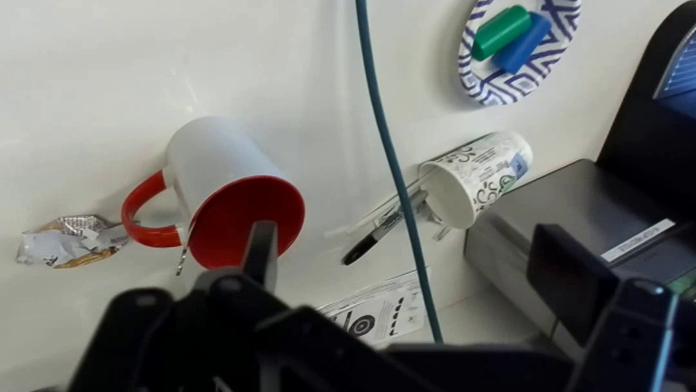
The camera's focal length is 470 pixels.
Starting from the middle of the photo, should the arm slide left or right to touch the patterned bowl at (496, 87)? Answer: right
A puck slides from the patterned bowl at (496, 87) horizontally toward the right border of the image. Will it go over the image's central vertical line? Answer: no
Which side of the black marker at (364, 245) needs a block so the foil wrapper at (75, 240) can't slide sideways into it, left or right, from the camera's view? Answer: left
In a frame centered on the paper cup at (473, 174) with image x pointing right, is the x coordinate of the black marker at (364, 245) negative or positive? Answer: negative
